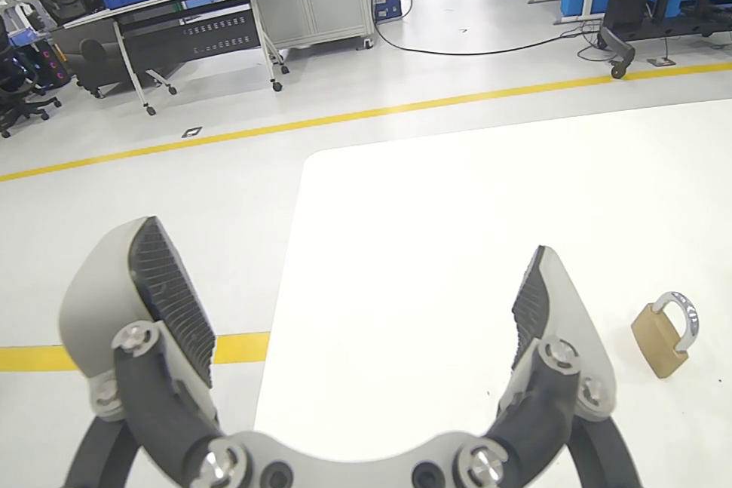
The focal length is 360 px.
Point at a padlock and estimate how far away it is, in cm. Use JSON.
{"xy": [663, 337], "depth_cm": 24.4}
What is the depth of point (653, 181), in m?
0.388
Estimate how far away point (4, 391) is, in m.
1.168
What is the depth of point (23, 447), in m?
1.019
